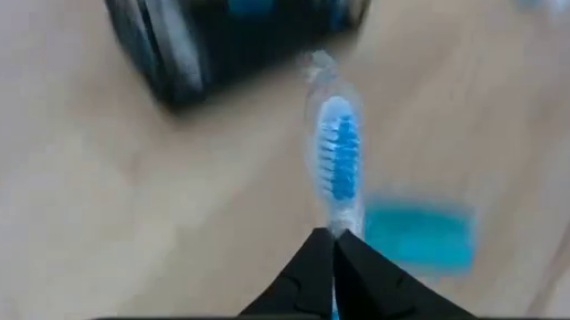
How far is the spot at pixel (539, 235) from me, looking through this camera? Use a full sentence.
The spot at pixel (539, 235) lies at roughly 223 mm from the camera.
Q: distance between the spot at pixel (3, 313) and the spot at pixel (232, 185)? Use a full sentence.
The spot at pixel (3, 313) and the spot at pixel (232, 185) are 126 mm apart.
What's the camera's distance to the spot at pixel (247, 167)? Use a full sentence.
The camera's distance to the spot at pixel (247, 167) comes out to 215 mm.
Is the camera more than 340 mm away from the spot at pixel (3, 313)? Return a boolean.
false
